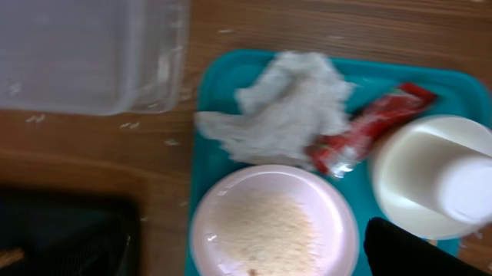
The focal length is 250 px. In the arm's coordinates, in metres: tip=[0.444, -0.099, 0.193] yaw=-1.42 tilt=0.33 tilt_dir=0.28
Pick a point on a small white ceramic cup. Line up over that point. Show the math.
Small white ceramic cup: pixel (444, 175)
Where the gripper would land: (253, 149)
Offset right in the picture ≈ 0.158 m
Offset up in the picture ≈ -0.008 m
Picture right, in the arm's axes = (cos(yaw), sin(yaw)) = (cos(-1.42), sin(-1.42)) = (0.150, -0.989)
Picture up, in the arm's axes = (-sin(yaw), cos(yaw)) = (0.989, 0.150)
Move = offset right * picture right + offset up * picture up = 0.158 * (0.150, -0.989) + (-0.008) * (0.989, 0.150) = (0.016, -0.157) m
Goal = tip + move = (0.444, -0.099) + (0.016, -0.157) = (0.460, -0.256) m
Distance to move = sqrt(0.016^2 + (-0.157)^2) = 0.158 m
Lined up before moving (within 0.02 m)? 0.158 >= 0.02, so no
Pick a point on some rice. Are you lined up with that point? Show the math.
Rice: pixel (264, 227)
Where the gripper would land: (253, 149)
Offset right in the picture ≈ 0.014 m
Offset up in the picture ≈ -0.095 m
Picture right, in the arm's axes = (cos(yaw), sin(yaw)) = (cos(-1.42), sin(-1.42)) = (0.150, -0.989)
Picture up, in the arm's axes = (-sin(yaw), cos(yaw)) = (0.989, 0.150)
Move = offset right * picture right + offset up * picture up = 0.014 * (0.150, -0.989) + (-0.095) * (0.989, 0.150) = (-0.092, -0.028) m
Goal = tip + move = (0.444, -0.099) + (-0.092, -0.028) = (0.352, -0.127) m
Distance to move = sqrt((-0.092)^2 + (-0.028)^2) = 0.096 m
Lined up (within 0.02 m)? 0.096 >= 0.02, so no
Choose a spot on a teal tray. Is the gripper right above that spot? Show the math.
Teal tray: pixel (233, 73)
Where the gripper would land: (253, 149)
Offset right in the picture ≈ -0.024 m
Offset up in the picture ≈ 0.083 m
Picture right, in the arm's axes = (cos(yaw), sin(yaw)) = (cos(-1.42), sin(-1.42)) = (0.150, -0.989)
Picture up, in the arm's axes = (-sin(yaw), cos(yaw)) = (0.989, 0.150)
Move = offset right * picture right + offset up * picture up = -0.024 * (0.150, -0.989) + 0.083 * (0.989, 0.150) = (0.078, 0.036) m
Goal = tip + move = (0.444, -0.099) + (0.078, 0.036) = (0.522, -0.063) m
Distance to move = sqrt(0.078^2 + 0.036^2) = 0.086 m
Lined up (within 0.02 m)? 0.086 >= 0.02, so no
